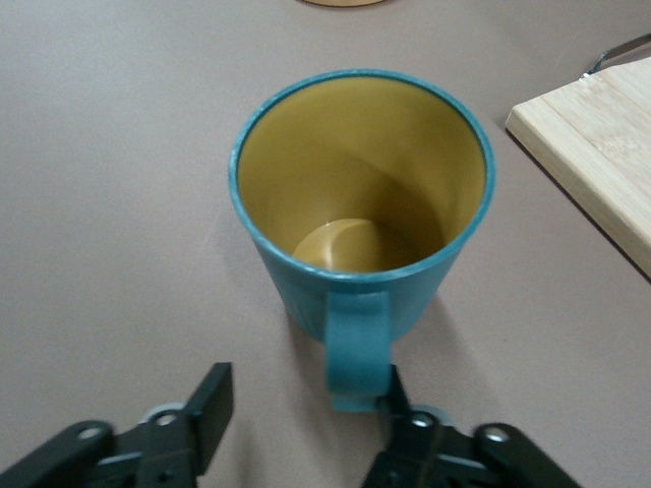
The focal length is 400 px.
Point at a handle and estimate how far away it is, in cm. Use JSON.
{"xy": [357, 351], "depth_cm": 10.6}
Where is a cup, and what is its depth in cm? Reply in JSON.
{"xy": [362, 203], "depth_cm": 20.7}
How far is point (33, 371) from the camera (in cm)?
19.2
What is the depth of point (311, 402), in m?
0.18
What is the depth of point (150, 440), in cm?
10.4
